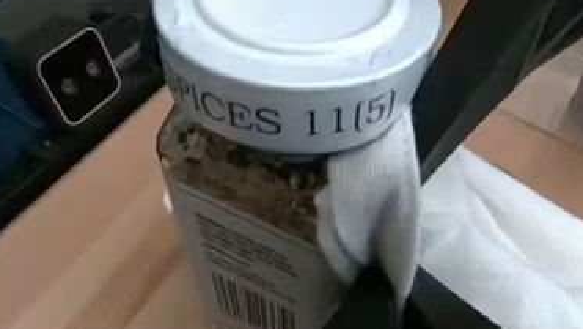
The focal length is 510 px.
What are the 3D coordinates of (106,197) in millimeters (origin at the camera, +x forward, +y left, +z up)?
(260, 91, -17)

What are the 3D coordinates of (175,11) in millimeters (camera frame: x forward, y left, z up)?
(91, 19, 26)

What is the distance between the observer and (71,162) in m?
0.28

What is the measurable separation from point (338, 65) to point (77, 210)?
0.688 feet

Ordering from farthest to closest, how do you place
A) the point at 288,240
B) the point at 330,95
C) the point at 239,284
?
the point at 239,284
the point at 288,240
the point at 330,95

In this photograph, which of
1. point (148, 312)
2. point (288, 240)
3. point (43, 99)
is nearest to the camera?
point (288, 240)

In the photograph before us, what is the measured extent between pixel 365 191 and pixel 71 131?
0.784 ft

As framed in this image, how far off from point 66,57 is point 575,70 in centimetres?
27.1

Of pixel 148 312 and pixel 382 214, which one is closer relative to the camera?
pixel 382 214

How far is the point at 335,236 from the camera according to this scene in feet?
0.32

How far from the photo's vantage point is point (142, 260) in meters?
0.23

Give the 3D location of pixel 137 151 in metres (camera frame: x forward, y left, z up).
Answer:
(0.279, 0.081, 0.006)

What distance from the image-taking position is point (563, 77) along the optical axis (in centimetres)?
27.4

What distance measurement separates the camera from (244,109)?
0.09 metres

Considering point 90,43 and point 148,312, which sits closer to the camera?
point 148,312

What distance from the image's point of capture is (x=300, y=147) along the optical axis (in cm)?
9.0

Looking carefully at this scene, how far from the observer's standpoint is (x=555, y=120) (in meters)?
0.28

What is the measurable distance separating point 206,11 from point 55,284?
185mm

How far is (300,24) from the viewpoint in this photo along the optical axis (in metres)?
0.09

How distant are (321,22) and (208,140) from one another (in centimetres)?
3.7

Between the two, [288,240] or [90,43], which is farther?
[90,43]

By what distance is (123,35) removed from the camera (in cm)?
32.9
